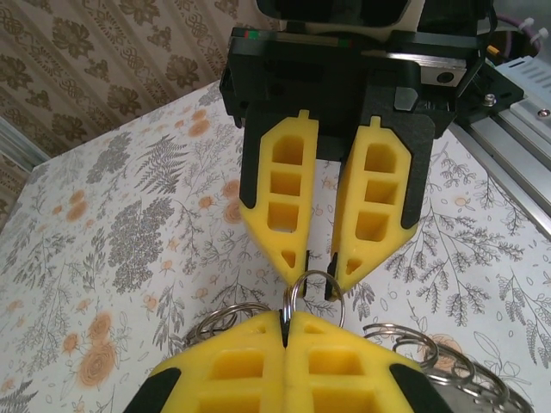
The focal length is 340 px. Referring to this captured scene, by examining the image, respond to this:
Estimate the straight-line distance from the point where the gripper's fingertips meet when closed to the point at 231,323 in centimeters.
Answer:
23.9

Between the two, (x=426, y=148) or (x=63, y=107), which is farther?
(x=63, y=107)

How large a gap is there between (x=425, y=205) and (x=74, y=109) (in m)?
0.708

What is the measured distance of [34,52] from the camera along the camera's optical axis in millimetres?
603

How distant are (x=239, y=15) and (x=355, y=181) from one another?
612 mm

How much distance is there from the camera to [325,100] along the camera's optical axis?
0.135 m

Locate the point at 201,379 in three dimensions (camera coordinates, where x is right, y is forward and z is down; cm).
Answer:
(-1.4, 6.1, 3.2)

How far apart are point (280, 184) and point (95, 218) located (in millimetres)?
474

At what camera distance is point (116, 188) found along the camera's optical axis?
0.535 meters

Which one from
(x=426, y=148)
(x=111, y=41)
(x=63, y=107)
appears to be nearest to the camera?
(x=426, y=148)

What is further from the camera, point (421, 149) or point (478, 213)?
point (478, 213)

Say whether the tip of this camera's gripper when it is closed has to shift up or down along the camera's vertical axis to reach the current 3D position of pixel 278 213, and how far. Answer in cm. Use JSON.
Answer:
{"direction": "up", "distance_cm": 3.2}

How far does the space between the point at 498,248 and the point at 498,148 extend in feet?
0.377

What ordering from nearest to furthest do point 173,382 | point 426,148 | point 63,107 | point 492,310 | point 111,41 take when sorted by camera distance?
point 173,382, point 426,148, point 492,310, point 111,41, point 63,107

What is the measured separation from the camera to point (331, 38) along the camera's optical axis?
0.421ft

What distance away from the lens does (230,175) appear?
0.452 m

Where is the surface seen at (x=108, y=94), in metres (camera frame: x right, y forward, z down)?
(-0.348, 0.680, -0.231)

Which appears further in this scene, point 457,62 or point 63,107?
point 63,107

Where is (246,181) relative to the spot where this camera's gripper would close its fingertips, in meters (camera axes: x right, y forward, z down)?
(-0.013, 0.025, -0.044)

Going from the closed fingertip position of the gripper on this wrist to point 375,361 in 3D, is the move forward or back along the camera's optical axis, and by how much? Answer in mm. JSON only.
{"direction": "back", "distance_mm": 29}

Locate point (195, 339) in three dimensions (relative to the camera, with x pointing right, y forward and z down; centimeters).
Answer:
(-7.9, 31.8, 12.6)

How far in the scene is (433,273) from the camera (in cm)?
27.8

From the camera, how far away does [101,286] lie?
1.351 feet

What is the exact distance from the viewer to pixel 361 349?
70mm

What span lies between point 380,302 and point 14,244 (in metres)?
0.584

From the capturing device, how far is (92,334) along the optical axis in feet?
1.213

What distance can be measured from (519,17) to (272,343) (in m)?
0.541
